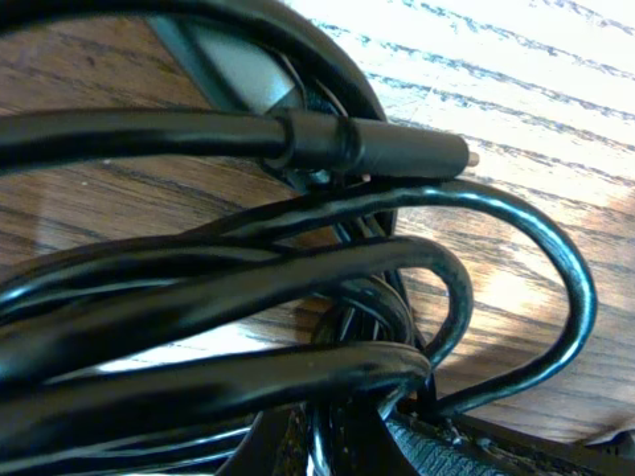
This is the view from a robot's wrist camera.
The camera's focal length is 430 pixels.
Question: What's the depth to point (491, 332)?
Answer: Its depth is about 0.114 m.

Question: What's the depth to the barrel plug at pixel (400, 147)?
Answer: Its depth is about 0.062 m.

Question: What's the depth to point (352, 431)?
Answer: Its depth is about 0.065 m.

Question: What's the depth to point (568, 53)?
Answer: Its depth is about 0.084 m.

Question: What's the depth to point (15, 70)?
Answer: Its depth is about 0.067 m.

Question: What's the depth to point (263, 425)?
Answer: Its depth is about 0.067 m.

